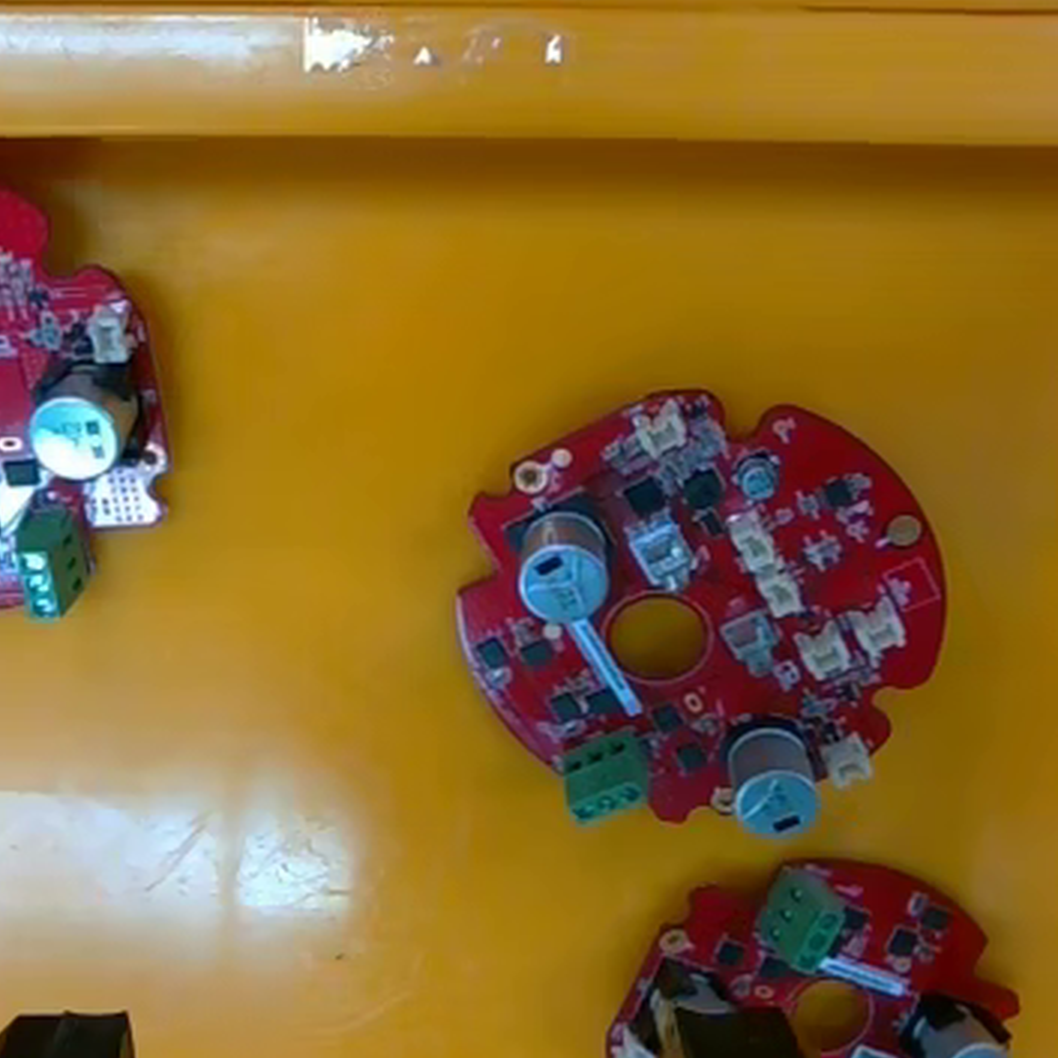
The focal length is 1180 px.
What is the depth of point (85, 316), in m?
0.203
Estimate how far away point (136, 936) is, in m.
0.265
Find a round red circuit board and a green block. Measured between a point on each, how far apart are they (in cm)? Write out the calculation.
Round red circuit board: at (825, 591), depth ≈ 22.2 cm
Green block: at (600, 777), depth ≈ 23.3 cm
Offset across the image ≈ 5.6 cm
Depth offset = 23.3 − 22.2 = 1.1 cm
Total distance = √(offset across the image² + depth offset²) = √(5.6² + 1.1²) = 5.7 cm
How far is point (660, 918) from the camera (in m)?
0.264
